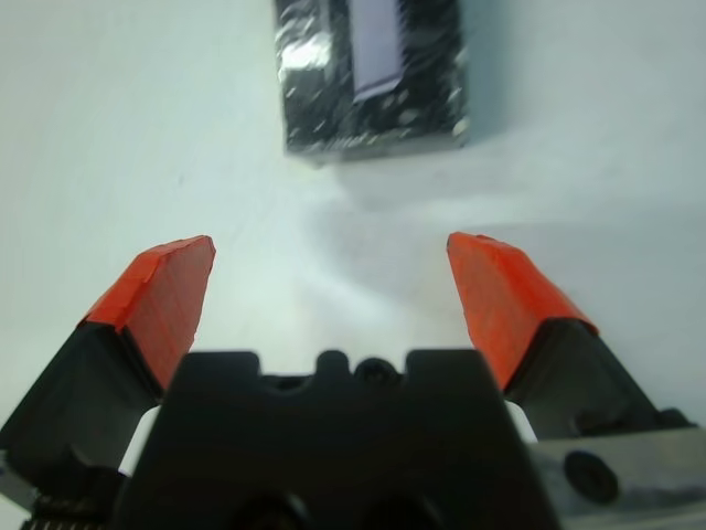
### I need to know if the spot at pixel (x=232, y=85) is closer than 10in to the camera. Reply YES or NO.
YES

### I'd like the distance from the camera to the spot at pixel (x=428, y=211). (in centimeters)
approx. 12.4cm

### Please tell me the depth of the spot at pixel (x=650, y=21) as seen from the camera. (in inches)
approx. 3.8in

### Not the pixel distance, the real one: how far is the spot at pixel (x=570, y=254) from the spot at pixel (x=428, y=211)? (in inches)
approx. 1.9in

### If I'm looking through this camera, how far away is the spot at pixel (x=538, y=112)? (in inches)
approx. 4.2in

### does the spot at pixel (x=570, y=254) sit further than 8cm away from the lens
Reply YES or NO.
YES

